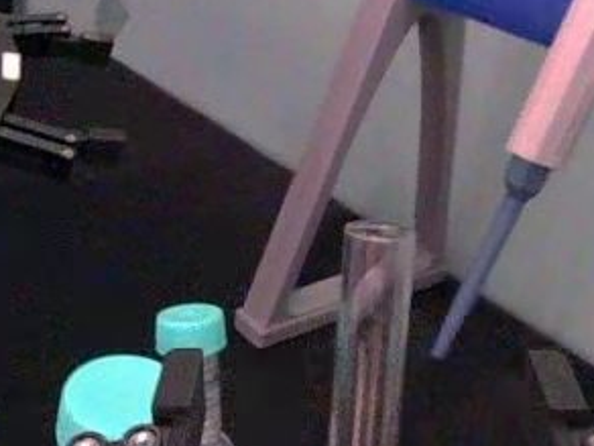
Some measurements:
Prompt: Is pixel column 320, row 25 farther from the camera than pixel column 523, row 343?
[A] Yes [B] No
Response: [A]

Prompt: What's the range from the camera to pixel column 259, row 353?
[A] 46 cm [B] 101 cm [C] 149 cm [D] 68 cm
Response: [A]

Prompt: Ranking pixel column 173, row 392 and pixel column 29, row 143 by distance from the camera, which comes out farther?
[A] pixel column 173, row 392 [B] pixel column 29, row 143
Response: [B]

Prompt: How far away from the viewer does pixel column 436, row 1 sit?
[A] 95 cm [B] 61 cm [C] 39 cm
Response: [C]

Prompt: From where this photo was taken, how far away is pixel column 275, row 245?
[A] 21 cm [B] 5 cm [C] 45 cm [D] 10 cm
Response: [C]

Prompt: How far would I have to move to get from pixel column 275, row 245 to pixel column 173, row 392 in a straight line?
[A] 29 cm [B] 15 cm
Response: [A]

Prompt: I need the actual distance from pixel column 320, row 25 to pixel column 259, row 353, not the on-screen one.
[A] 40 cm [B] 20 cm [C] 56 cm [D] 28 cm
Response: [D]

